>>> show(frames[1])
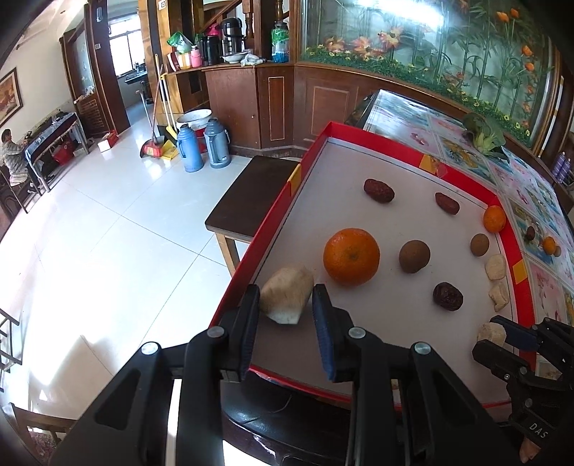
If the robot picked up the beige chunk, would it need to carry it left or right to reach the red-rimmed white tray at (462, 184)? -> Right.
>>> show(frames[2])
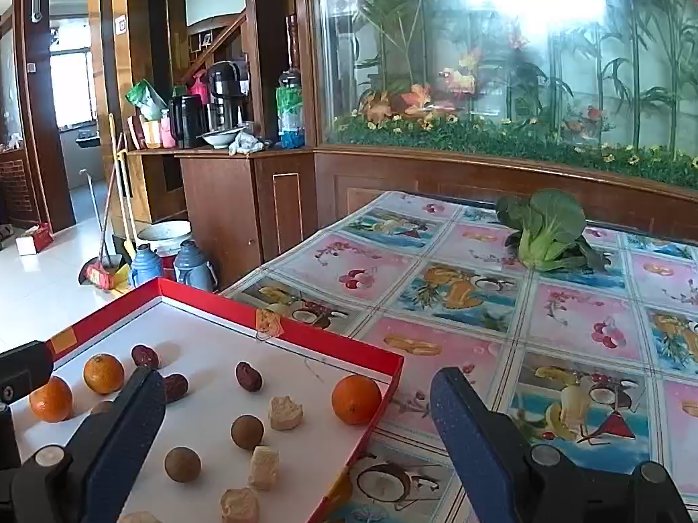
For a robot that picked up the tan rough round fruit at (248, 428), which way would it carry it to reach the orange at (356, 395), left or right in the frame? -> Right.
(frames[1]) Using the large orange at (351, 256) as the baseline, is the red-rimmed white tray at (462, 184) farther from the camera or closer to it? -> Farther.
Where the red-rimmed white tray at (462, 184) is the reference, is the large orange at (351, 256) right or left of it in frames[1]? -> Left.
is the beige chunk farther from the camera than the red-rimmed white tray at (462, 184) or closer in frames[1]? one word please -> Closer.
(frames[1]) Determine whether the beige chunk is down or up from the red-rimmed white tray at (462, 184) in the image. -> Down.
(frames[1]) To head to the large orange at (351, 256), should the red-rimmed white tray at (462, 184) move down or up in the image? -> Down.
